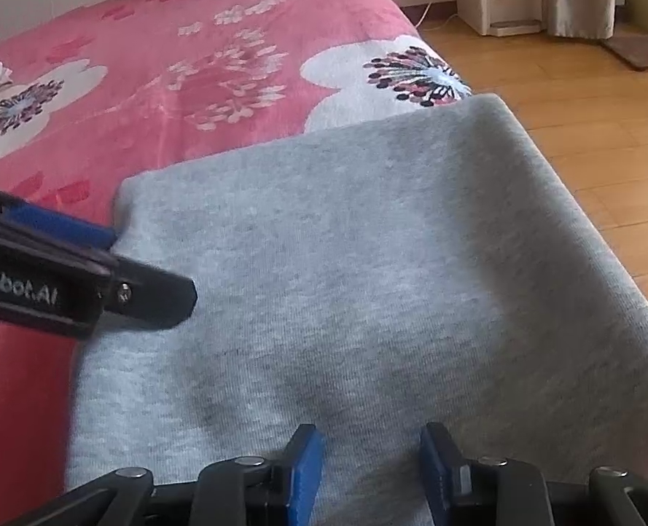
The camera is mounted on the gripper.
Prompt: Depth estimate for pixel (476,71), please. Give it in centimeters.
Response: 146

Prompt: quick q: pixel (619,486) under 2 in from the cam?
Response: nope

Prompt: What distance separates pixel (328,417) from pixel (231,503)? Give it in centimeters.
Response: 7

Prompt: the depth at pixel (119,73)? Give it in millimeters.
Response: 595

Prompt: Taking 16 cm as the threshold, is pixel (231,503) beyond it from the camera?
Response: nope

